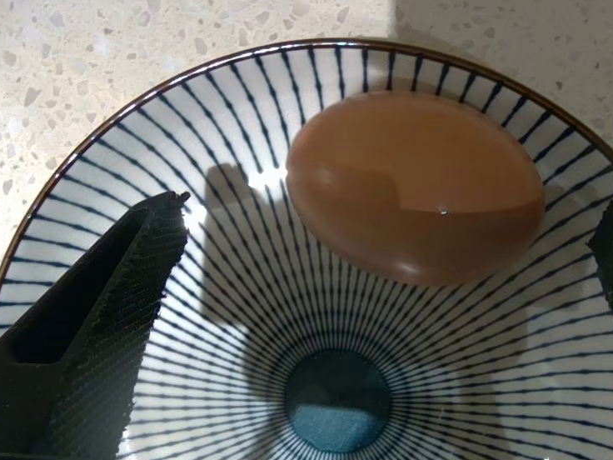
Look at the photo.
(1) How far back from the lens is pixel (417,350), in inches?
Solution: Approx. 6 inches
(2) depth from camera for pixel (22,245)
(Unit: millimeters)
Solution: Approx. 139 millimeters
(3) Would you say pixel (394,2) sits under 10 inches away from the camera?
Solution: Yes
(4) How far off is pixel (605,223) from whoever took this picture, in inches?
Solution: Approx. 5 inches
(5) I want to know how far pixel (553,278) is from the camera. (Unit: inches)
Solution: Approx. 5 inches
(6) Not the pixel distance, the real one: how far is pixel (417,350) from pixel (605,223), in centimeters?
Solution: Approx. 6 centimeters
